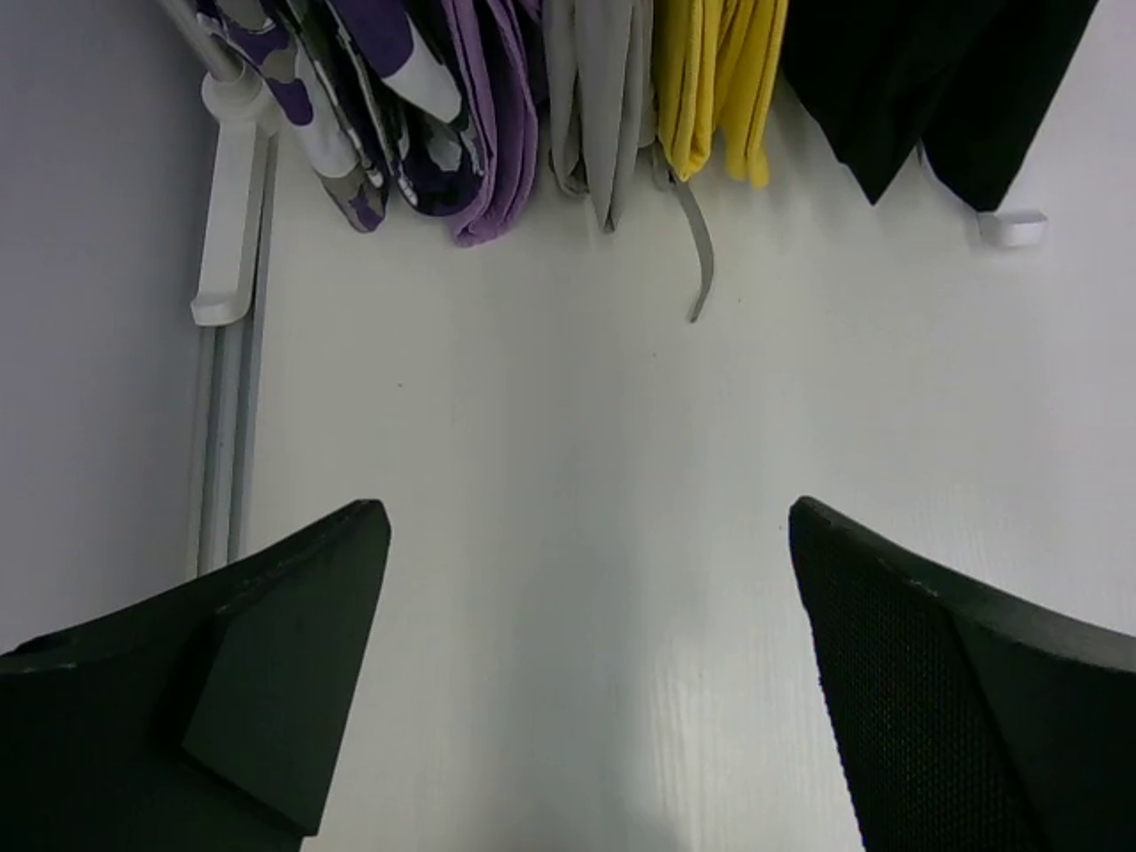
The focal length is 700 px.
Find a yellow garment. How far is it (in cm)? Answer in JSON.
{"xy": [703, 89], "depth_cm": 35.1}
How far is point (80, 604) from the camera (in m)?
0.400
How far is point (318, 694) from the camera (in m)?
0.114
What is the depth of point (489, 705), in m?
0.415
